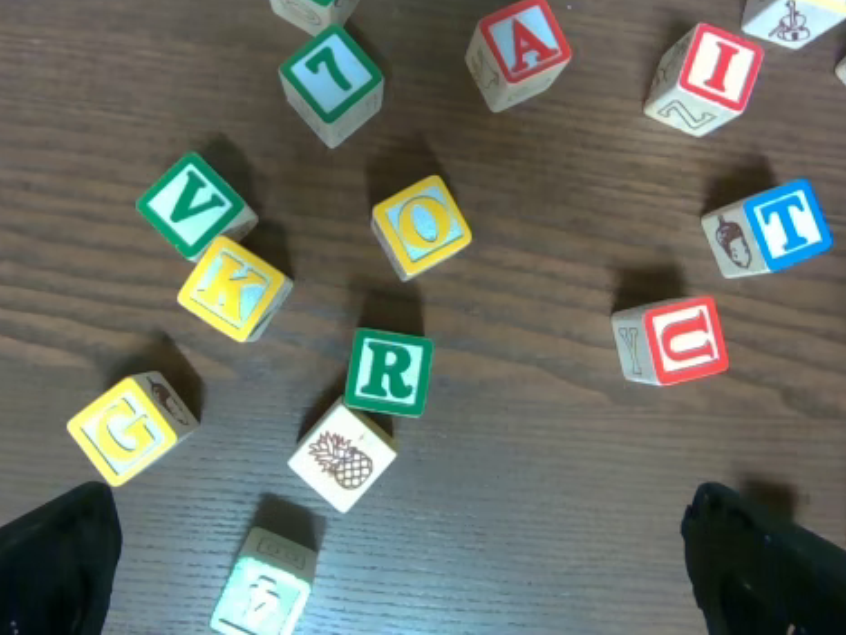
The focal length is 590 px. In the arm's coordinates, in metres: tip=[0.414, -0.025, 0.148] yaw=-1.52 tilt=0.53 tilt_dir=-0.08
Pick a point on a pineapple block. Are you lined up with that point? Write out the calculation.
Pineapple block: pixel (346, 451)
Where the gripper would land: (367, 423)
Offset right in the picture ≈ -0.008 m
Offset up in the picture ≈ -0.011 m
Picture right, in the arm's axes = (cos(yaw), sin(yaw)) = (cos(-1.52), sin(-1.52)) = (0.051, -0.999)
Picture up, in the arm's axes = (-sin(yaw), cos(yaw)) = (0.999, 0.051)
Move = offset right × picture right + offset up × picture up = -0.008 × (0.051, -0.999) + (-0.011) × (0.999, 0.051) = (-0.011, 0.007) m
New position = tip + move = (0.414, -0.025) + (-0.011, 0.007) = (0.403, -0.018) m
Distance to move = √((-0.011)² + 0.007²) = 0.013 m
Lined up (within 0.02 m)? 0.013 < 0.02, so yes
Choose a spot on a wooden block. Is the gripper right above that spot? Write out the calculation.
Wooden block: pixel (136, 420)
Where the gripper would land: (367, 423)
Offset right in the picture ≈ -0.085 m
Offset up in the picture ≈ 0.000 m
Picture right, in the arm's axes = (cos(yaw), sin(yaw)) = (cos(-1.52), sin(-1.52)) = (0.051, -0.999)
Picture up, in the arm's axes = (-sin(yaw), cos(yaw)) = (0.999, 0.051)
Move = offset right × picture right + offset up × picture up = -0.085 × (0.051, -0.999) + 0.000 × (0.999, 0.051) = (-0.004, 0.085) m
New position = tip + move = (0.414, -0.025) + (-0.004, 0.085) = (0.410, 0.060) m
Distance to move = √((-0.004)² + 0.085²) = 0.085 m
Lined up (within 0.02 m)? 0.085 ≥ 0.02, so no
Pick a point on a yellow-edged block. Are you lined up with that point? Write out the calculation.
Yellow-edged block: pixel (422, 230)
Where the gripper would land: (367, 423)
Offset right in the picture ≈ 0.020 m
Offset up in the picture ≈ 0.072 m
Picture right, in the arm's axes = (cos(yaw), sin(yaw)) = (cos(-1.52), sin(-1.52)) = (0.051, -0.999)
Picture up, in the arm's axes = (-sin(yaw), cos(yaw)) = (0.999, 0.051)
Move = offset right × picture right + offset up × picture up = 0.020 × (0.051, -0.999) + 0.072 × (0.999, 0.051) = (0.073, -0.016) m
New position = tip + move = (0.414, -0.025) + (0.073, -0.016) = (0.487, -0.041) m
Distance to move = √(0.073² + (-0.016)²) = 0.075 m
Lined up (within 0.02 m)? 0.075 ≥ 0.02, so no
